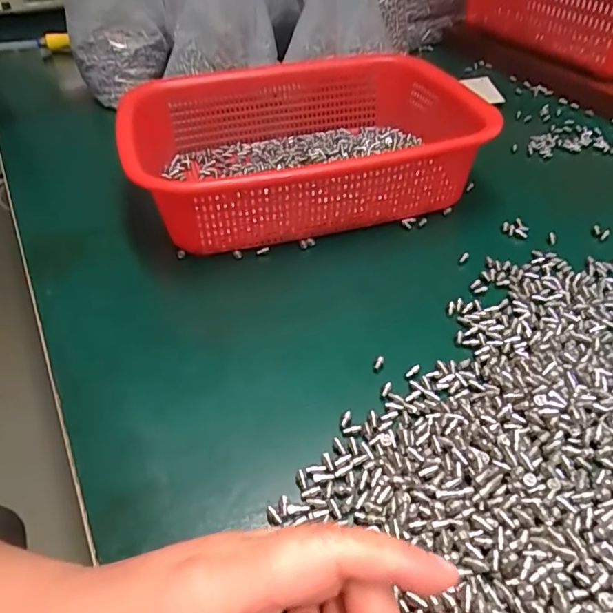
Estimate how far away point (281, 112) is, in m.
0.404
